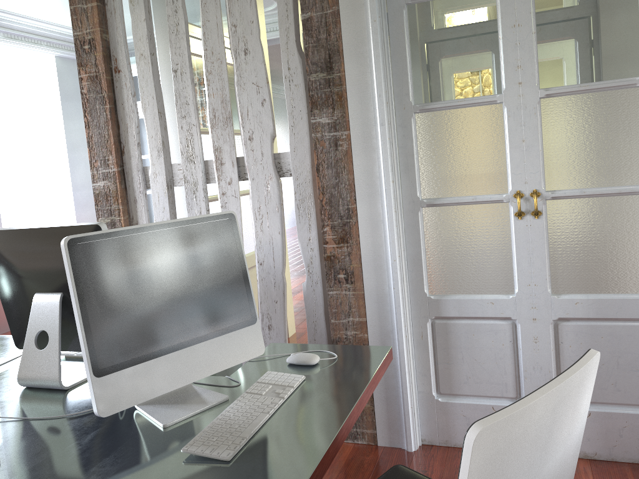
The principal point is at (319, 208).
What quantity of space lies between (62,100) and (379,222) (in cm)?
505

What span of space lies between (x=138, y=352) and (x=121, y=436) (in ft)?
0.65

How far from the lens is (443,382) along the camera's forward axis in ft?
8.16

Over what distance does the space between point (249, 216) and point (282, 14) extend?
1.78 meters

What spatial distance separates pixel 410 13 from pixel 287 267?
2.46m

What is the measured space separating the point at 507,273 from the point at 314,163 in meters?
0.98

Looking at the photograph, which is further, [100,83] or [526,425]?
[100,83]

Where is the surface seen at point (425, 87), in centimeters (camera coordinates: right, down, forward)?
(46, -52, 238)

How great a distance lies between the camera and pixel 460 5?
2.29 m

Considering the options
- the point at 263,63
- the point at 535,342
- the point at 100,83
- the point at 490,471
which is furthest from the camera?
the point at 100,83

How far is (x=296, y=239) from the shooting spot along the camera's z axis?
987 centimetres

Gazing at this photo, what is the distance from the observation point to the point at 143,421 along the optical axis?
1368 millimetres

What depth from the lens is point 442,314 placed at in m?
2.44

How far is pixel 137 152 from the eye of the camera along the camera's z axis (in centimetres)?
289

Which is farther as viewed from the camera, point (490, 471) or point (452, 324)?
point (452, 324)

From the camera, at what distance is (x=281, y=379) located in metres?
1.52

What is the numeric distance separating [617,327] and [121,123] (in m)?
2.52

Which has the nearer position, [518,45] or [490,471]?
[490,471]

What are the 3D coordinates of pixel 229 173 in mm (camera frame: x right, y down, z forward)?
(-441, -175, 2723)

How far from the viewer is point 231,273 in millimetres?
1537

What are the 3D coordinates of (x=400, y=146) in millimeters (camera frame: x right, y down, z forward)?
(355, -271, 2424)

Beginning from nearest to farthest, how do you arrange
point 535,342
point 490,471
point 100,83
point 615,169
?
point 490,471, point 615,169, point 535,342, point 100,83

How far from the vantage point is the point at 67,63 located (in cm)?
629
